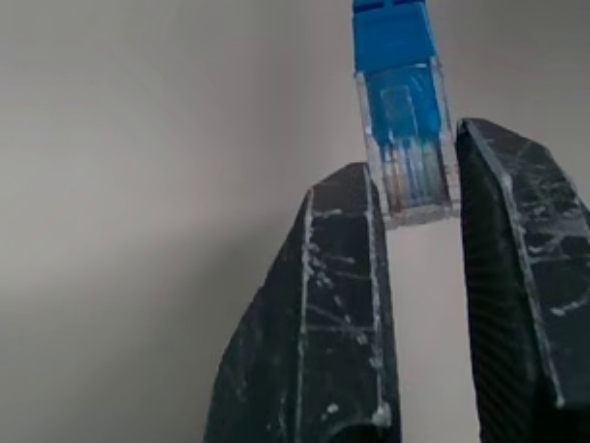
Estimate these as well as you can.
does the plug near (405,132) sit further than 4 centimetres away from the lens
Yep
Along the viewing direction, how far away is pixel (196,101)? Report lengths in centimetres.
About 13.0 centimetres
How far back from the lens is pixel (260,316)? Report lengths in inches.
About 2.7 inches
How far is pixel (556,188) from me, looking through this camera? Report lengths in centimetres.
About 7.6 centimetres
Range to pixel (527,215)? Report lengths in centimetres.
About 7.2 centimetres
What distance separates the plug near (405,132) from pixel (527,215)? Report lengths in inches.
About 1.1 inches
